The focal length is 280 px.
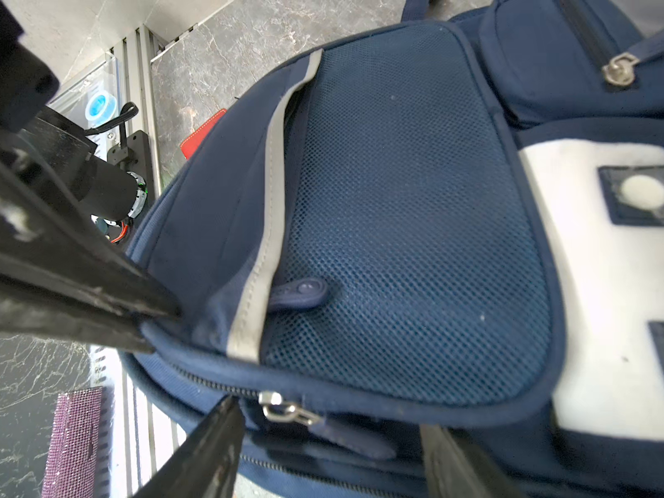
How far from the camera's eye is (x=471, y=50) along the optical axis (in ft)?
0.50

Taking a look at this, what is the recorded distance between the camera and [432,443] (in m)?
0.08

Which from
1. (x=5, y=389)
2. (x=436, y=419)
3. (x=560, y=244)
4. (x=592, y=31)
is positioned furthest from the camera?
(x=5, y=389)

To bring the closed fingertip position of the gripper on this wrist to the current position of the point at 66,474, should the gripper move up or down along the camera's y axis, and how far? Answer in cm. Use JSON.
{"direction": "down", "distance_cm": 15.3}

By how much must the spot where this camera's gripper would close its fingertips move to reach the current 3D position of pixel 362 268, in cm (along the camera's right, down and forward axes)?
(1.2, -4.4, 0.7)

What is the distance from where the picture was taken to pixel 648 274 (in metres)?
0.09

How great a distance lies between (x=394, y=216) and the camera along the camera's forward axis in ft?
0.35

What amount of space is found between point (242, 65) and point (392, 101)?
12.54 inches

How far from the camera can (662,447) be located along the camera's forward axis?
0.260ft

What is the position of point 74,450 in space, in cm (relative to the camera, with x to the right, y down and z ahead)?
(-25.5, 18.7, 27.6)

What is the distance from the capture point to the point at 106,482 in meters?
0.29

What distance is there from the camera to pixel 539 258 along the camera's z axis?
91 mm

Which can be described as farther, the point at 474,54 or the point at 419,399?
the point at 474,54

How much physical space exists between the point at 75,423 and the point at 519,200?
417 millimetres

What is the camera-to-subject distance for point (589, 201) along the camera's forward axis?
0.333ft

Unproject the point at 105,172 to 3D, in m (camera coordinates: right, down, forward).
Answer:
(-0.268, -0.084, 0.329)

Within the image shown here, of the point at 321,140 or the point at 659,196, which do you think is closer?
the point at 659,196

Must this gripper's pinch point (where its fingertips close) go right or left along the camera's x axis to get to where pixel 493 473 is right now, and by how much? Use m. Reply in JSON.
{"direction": "right", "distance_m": 0.037}

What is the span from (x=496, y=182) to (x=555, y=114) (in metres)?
0.06

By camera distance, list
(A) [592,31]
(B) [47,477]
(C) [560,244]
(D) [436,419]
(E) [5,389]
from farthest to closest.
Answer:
(E) [5,389] → (B) [47,477] → (A) [592,31] → (C) [560,244] → (D) [436,419]

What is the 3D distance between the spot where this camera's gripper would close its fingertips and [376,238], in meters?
0.06

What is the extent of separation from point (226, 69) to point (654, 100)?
0.42m

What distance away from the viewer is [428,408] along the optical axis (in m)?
0.08

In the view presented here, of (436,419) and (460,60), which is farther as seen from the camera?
(460,60)

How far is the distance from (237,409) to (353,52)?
19.5 cm

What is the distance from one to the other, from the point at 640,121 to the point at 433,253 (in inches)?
3.99

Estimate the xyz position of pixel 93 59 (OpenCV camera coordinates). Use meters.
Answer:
(-0.431, -0.322, 0.504)
